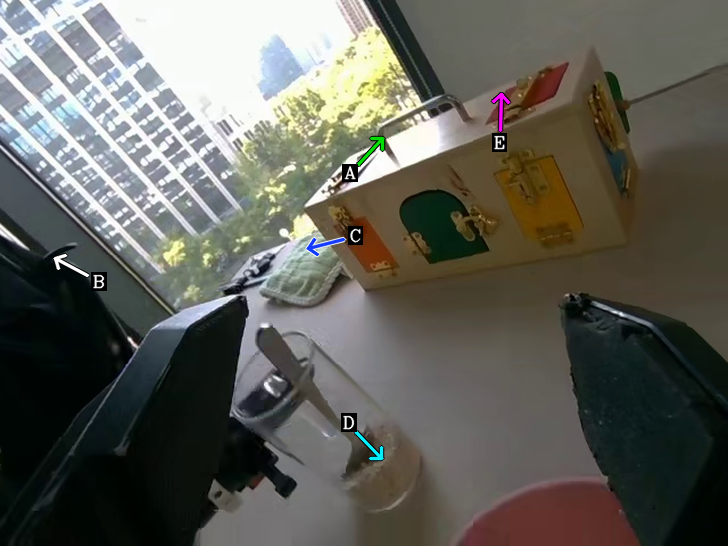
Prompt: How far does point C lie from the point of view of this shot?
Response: 69.1 centimeters

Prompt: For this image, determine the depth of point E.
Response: 39.7 centimeters

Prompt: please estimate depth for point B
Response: 85.1 centimeters

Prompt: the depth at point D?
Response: 29.3 centimeters

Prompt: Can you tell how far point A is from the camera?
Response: 45.3 centimeters

